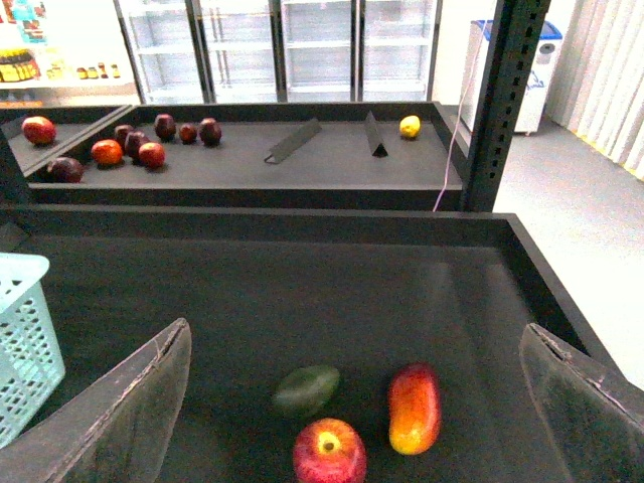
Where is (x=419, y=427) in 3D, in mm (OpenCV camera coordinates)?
(112, 209, 461)

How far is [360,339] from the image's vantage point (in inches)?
24.59

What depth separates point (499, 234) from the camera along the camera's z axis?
0.817 metres

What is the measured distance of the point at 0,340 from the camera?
0.443 m

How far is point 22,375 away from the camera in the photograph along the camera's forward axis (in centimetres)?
48.4

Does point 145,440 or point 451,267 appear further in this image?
point 451,267

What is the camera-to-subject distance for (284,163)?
120.9 centimetres

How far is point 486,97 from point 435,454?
0.589m

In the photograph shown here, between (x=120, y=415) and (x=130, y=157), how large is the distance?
1.410 meters

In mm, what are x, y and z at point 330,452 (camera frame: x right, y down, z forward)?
(9, 218, 422)

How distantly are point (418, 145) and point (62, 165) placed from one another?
1.060 metres

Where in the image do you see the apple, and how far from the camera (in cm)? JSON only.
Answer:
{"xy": [330, 451], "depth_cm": 42.3}

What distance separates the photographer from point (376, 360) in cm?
58.5

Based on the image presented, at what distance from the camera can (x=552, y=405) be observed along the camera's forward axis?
0.288ft

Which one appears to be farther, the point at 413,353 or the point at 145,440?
the point at 413,353

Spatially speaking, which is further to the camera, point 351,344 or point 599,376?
point 351,344

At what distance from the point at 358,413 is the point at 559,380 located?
463mm

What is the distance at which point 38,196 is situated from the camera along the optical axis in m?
1.005
